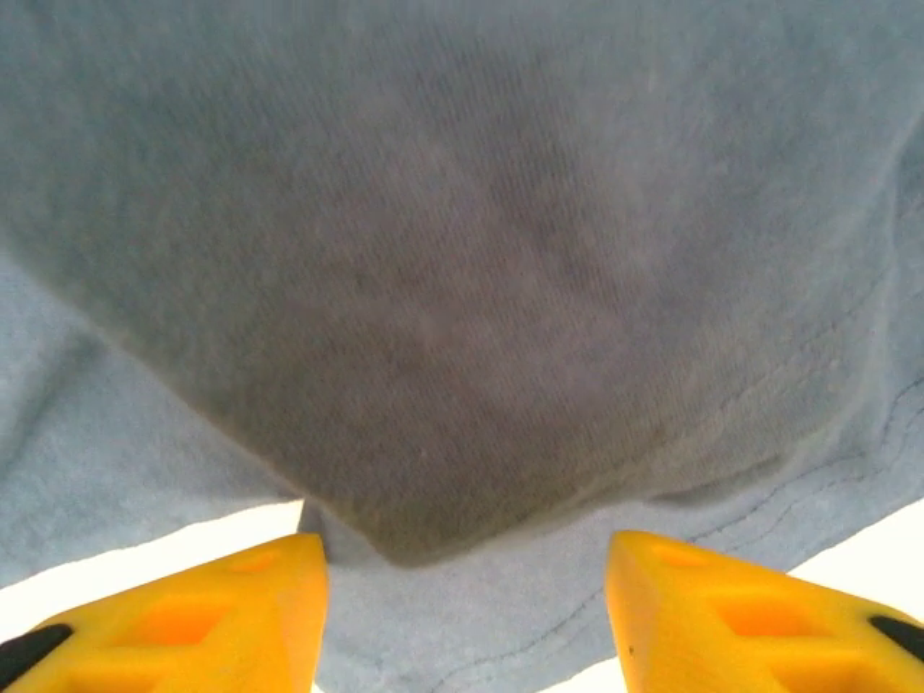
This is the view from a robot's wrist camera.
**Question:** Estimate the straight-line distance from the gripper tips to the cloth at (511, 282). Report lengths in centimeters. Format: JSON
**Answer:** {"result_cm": 4.6}

